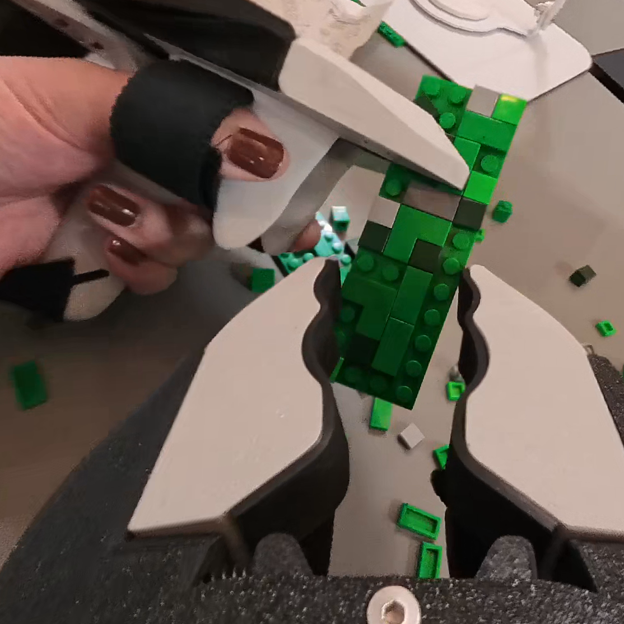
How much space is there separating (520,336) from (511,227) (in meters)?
0.184

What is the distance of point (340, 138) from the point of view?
0.418 ft

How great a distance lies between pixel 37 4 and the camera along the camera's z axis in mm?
139

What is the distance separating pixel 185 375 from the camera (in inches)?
3.65

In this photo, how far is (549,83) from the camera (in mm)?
324

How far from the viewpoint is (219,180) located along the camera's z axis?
13.0cm

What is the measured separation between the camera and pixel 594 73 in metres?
0.362

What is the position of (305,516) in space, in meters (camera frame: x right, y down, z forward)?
(0.000, 0.032, 0.073)

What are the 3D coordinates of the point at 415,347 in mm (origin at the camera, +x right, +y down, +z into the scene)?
(32, 10, 130)

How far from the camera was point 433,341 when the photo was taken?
0.425ft

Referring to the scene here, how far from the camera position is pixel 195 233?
16.3 cm

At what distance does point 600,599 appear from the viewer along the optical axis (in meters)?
0.046

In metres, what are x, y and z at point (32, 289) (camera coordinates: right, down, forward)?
(-0.086, -0.008, 0.165)
